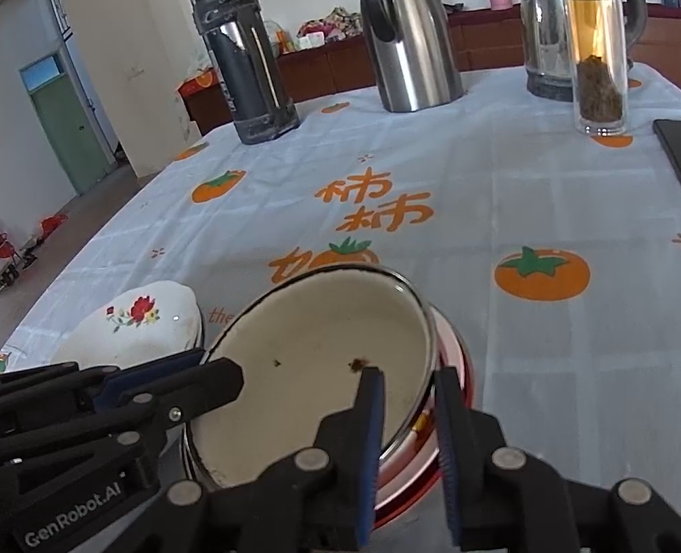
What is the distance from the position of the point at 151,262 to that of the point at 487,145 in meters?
0.41

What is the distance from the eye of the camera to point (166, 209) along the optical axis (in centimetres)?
59.2

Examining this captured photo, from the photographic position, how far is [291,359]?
0.580 ft

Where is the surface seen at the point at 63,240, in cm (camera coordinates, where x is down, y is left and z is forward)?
(-38.8, 309.6, 384.2)

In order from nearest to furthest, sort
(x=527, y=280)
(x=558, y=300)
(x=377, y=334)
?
(x=377, y=334)
(x=558, y=300)
(x=527, y=280)

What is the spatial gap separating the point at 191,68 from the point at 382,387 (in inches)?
122.65

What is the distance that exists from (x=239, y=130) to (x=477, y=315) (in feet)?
1.99

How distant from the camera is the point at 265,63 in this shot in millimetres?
605

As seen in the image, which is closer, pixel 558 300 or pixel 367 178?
pixel 558 300

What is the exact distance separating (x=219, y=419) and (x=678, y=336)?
0.24 meters

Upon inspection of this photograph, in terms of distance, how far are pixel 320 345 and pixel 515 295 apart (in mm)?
135

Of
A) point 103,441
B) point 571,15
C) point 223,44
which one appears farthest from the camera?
point 223,44

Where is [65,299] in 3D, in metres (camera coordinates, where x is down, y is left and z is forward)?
(0.032, 0.392, 0.493)

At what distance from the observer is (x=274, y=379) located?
17.1 centimetres

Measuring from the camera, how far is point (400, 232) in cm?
33.3

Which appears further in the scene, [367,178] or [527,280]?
[367,178]

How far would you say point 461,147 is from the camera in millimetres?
424

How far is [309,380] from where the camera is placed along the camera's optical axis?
0.17 meters

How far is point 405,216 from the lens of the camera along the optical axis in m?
0.35

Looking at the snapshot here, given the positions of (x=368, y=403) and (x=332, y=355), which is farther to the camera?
(x=332, y=355)

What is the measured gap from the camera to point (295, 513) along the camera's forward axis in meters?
0.07

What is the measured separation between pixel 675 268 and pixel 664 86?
17.60 inches

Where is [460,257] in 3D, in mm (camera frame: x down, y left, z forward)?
(-14, -86, 287)
